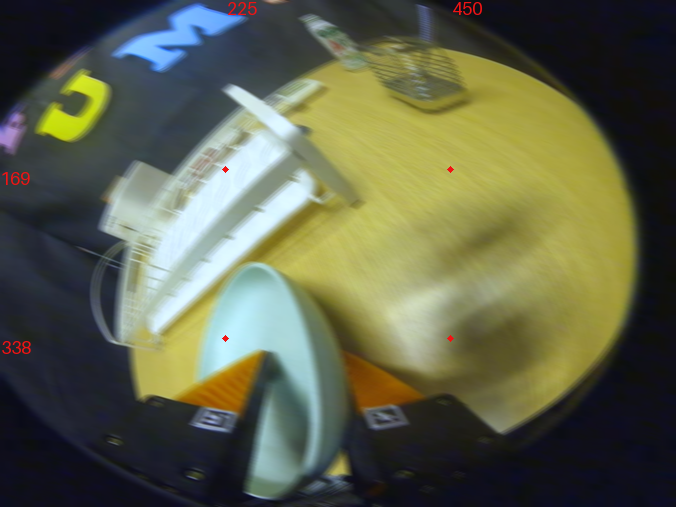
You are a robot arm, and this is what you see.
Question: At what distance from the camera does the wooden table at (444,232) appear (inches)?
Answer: 6.0

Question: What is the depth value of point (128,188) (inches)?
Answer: 11.5

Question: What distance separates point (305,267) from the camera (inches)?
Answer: 7.9

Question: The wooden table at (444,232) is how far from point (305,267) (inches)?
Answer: 4.7

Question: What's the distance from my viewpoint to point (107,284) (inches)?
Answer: 21.7

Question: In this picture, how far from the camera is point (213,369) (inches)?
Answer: 7.0

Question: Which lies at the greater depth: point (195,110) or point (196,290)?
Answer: point (195,110)

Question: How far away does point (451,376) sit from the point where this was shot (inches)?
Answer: 4.2

